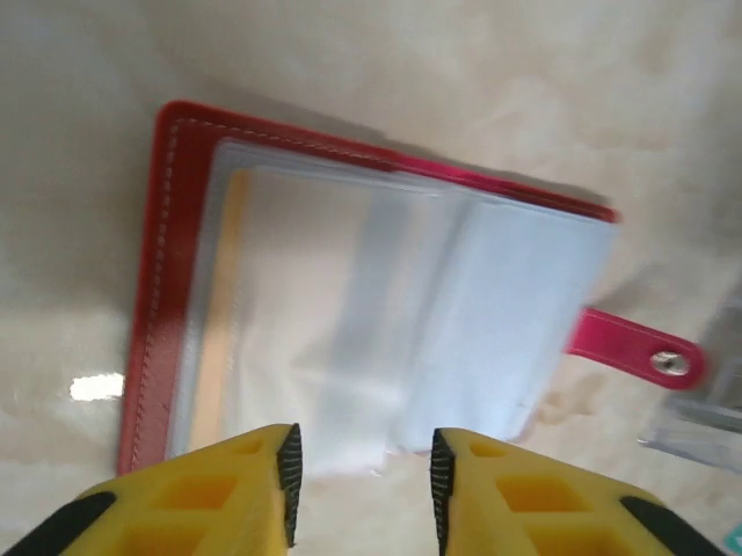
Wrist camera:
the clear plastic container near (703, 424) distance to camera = 9.7 inches
